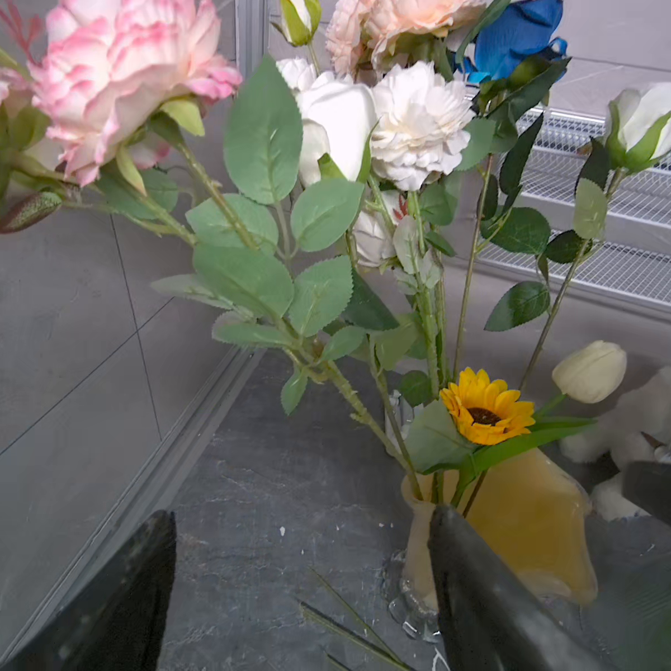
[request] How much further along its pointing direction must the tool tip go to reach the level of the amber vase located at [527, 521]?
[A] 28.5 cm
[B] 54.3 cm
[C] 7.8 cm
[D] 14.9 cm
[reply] [D]
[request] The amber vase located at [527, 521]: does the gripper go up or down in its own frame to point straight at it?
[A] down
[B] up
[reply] [A]
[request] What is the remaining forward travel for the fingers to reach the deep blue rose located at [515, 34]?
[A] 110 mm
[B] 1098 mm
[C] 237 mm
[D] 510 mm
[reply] [C]
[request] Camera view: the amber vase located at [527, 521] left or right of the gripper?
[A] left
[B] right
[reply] [B]
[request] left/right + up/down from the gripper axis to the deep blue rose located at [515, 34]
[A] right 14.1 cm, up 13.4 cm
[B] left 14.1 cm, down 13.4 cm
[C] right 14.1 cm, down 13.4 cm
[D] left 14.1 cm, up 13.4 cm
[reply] [A]
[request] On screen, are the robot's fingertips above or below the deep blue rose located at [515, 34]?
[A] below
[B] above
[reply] [A]
